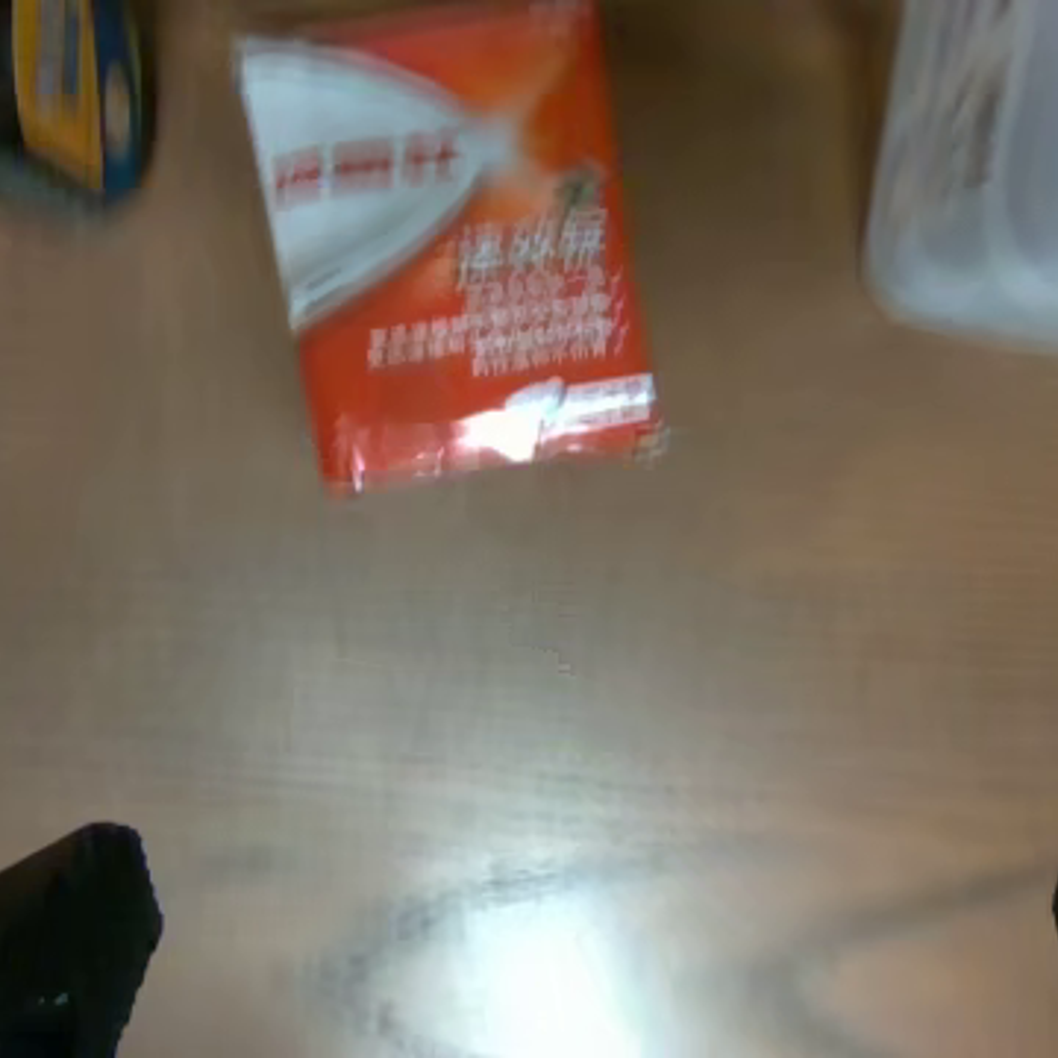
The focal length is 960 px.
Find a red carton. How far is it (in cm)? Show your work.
Location: (454, 251)
Edge pixels: (278, 267), (621, 215)
Size in the image = √((621 − 278)² + (267 − 215)²) = 347 px
Physical size ≈ 6.7 cm
Depth = focal length × physical size ÷ size in the image = 960 × 6.7 ÷ 347 = 18.5 cm
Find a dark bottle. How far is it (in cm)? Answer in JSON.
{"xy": [4, 89], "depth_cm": 14.4}
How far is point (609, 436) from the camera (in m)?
0.189
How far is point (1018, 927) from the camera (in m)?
0.256
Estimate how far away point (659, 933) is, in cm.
24.4
